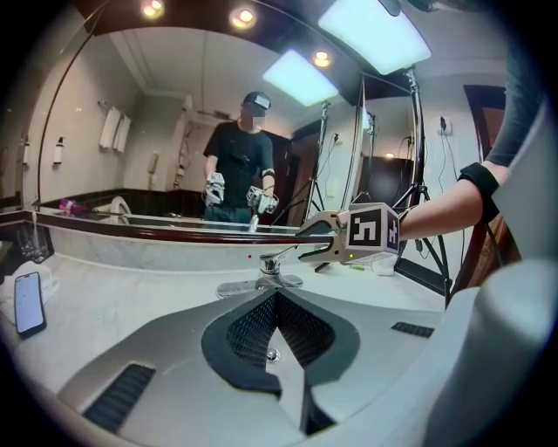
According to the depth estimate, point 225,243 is 14 in from the camera.
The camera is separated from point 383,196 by 29 in.
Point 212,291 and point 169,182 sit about 68 in from each other.
